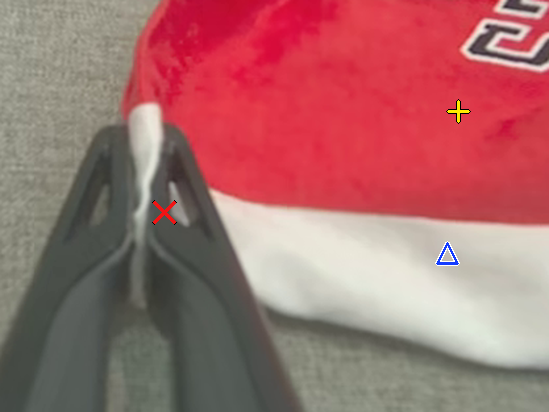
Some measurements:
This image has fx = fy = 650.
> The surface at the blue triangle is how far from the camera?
Maybe 11.6 cm.
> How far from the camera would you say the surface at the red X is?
8.5 cm or so.
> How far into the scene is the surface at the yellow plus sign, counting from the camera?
Approximately 12.6 cm.
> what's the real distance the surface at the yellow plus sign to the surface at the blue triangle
2.7 cm
